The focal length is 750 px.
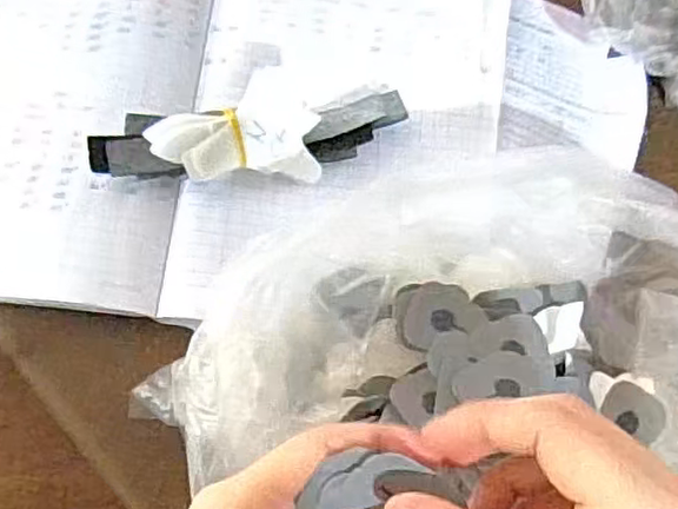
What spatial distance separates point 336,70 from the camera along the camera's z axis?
463 mm

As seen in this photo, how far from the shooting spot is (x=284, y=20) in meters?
0.471

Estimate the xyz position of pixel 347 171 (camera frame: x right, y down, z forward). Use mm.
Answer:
(3, -46, 434)

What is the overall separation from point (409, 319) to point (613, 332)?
120 mm

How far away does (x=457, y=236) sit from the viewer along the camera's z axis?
398 millimetres

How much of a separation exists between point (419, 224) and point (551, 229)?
0.240 ft

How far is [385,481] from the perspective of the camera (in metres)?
0.245

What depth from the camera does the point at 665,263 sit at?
0.395 m

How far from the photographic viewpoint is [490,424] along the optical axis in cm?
23.8

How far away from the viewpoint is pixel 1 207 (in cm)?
39.8

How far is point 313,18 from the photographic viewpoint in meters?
0.475

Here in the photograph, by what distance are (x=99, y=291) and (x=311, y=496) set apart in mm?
194

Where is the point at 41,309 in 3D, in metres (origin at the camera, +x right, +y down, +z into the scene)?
(-0.159, 0.029, 0.385)

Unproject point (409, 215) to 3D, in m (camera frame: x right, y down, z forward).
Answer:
(0.033, -0.018, 0.378)

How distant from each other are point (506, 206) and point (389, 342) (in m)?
0.098

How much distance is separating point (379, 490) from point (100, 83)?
298mm

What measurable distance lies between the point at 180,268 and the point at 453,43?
219 millimetres

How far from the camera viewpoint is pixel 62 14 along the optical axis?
449 mm
